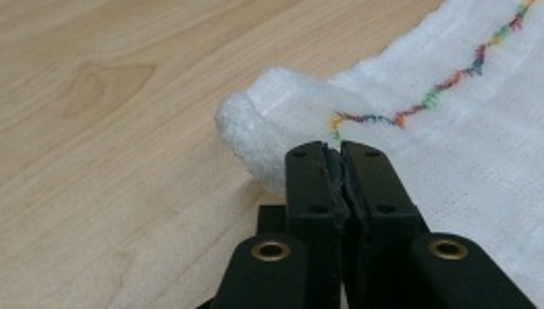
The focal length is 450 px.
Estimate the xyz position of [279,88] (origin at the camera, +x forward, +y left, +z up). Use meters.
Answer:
(0.159, -0.003, 0.023)

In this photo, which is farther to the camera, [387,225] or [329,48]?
[329,48]

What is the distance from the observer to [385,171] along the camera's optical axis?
0.098m

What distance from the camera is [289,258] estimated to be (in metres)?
0.074

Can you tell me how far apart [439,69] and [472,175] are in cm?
4.9

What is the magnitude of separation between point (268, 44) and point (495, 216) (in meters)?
0.109

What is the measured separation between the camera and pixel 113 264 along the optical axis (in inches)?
5.47

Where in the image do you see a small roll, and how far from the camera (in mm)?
(262,125), 135 mm

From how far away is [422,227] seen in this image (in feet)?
0.280

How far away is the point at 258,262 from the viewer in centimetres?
7.3

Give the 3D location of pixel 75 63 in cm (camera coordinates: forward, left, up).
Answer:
(18.1, 7.5, 3.5)

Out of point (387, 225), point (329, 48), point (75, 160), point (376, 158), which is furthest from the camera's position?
point (329, 48)

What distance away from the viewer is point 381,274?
0.271 ft

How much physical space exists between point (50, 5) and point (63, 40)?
2.2cm

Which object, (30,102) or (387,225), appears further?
(30,102)

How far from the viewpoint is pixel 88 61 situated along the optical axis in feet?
0.598

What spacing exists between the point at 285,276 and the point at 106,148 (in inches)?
4.38

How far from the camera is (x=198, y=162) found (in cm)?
15.8
